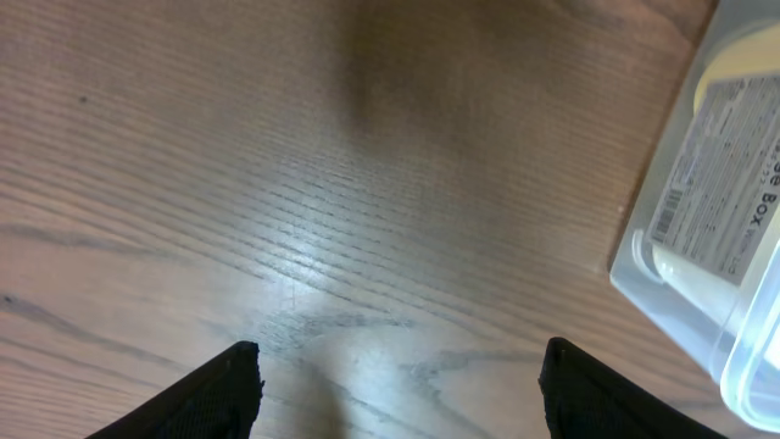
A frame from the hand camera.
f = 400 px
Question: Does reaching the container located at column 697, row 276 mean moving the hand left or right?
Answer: right

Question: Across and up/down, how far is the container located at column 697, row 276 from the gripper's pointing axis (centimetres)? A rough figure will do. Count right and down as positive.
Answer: 13, 2

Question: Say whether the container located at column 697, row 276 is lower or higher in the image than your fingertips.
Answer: higher

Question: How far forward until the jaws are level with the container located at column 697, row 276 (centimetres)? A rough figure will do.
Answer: 7

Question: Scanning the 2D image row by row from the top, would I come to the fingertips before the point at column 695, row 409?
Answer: yes

